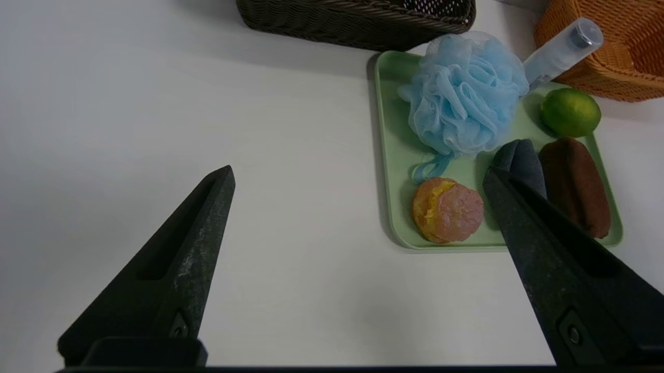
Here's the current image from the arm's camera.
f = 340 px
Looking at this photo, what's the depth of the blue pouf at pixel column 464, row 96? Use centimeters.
The distance between the lens and the blue pouf at pixel column 464, row 96 is 34.4cm.
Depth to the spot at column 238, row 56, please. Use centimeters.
From where the picture was taken, the spot at column 238, row 56 is about 38.8cm away.
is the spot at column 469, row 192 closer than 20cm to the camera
no
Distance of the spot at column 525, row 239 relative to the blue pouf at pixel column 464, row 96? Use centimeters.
The straight-line distance between the blue pouf at pixel column 464, row 96 and the spot at column 525, row 239 is 28.1cm.
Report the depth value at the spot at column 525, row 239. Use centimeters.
The distance from the camera to the spot at column 525, row 239 is 9.6cm.
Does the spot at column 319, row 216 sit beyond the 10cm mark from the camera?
yes
